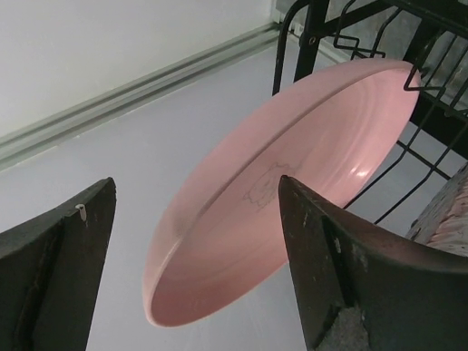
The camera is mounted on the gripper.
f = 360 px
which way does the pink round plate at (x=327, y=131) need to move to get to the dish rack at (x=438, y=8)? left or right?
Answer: right
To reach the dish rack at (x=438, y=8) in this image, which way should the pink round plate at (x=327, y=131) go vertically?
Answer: up
